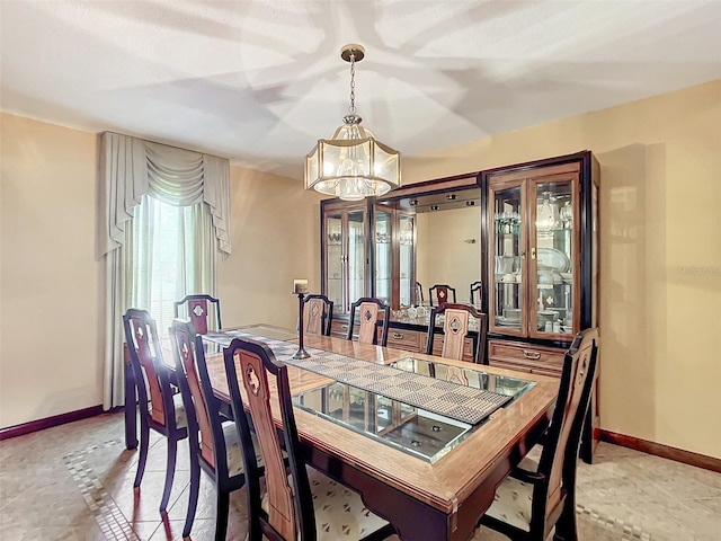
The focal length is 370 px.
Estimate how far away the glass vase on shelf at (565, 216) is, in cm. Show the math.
Edges: (566, 201), (566, 228)
Actual size ~ 20.4 cm
Size in the image = 228 - 201 = 27 px
Distance from the camera = focal length * actual size / size in the image = 370 * 20.4 / 27 = 279.6 cm
